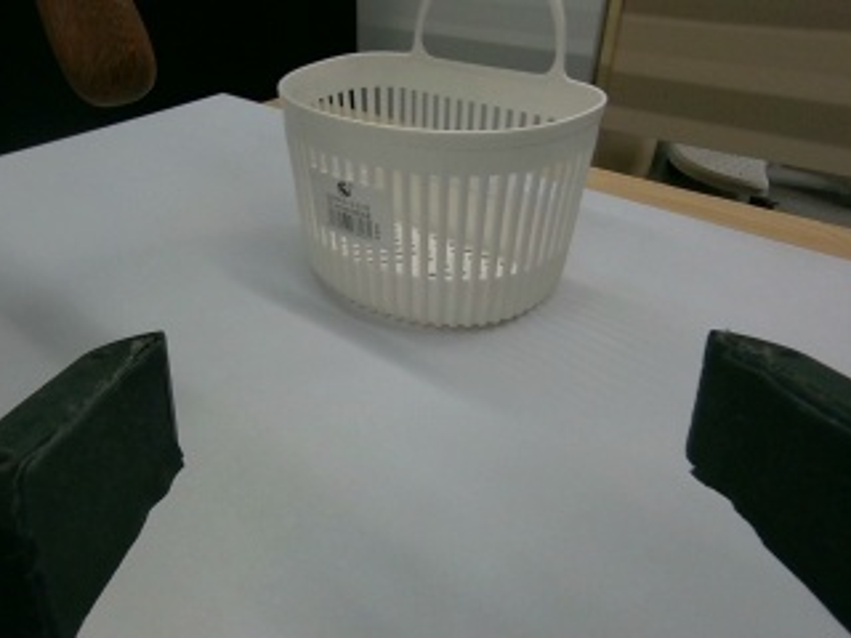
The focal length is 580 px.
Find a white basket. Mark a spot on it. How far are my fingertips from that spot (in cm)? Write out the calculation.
Where the fingertips would meet: at (427, 352), depth ≈ 11.2 cm
White basket: at (442, 144), depth ≈ 22.8 cm
Ahead = object depth − fingertip depth = 22.8 − 11.2 = 11.6 cm
Right of the fingertips ≈ 1.5 cm
Down from the fingertips ≈ -7.5 cm
Total distance = √(ahead² + right² + down²) = √(11.6² + 1.5² + (-7.5)²) = 13.9 cm
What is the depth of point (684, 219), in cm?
38.2
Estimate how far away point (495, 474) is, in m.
0.22
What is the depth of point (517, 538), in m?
0.19
